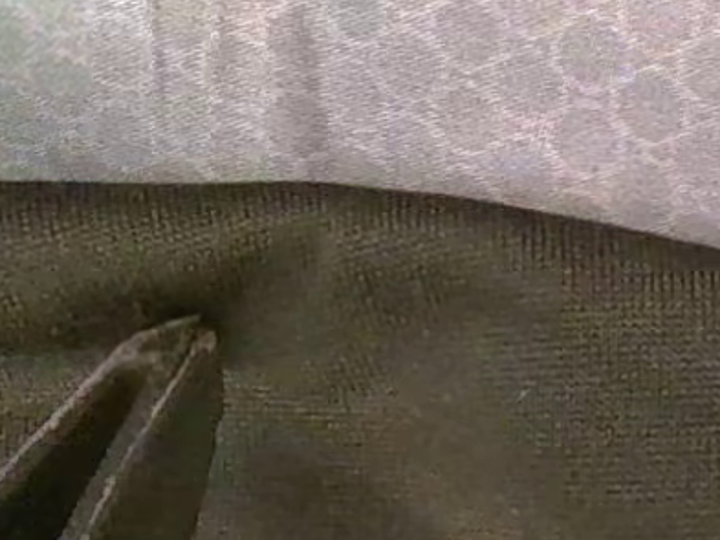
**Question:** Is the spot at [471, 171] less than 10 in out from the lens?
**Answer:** Yes.

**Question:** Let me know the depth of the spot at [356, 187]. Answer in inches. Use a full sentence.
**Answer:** The camera sees the spot at [356, 187] at a depth of 5.1 in.

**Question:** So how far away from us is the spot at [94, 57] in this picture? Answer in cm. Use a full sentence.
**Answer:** The depth of the spot at [94, 57] is 14.2 cm.

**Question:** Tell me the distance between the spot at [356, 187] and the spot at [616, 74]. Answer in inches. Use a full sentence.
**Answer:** The straight-line distance between the spot at [356, 187] and the spot at [616, 74] is 1.2 in.

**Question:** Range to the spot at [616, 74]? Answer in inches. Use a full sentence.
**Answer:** The spot at [616, 74] is at a depth of 5.0 in.

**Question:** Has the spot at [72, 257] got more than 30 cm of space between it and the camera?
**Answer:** No.

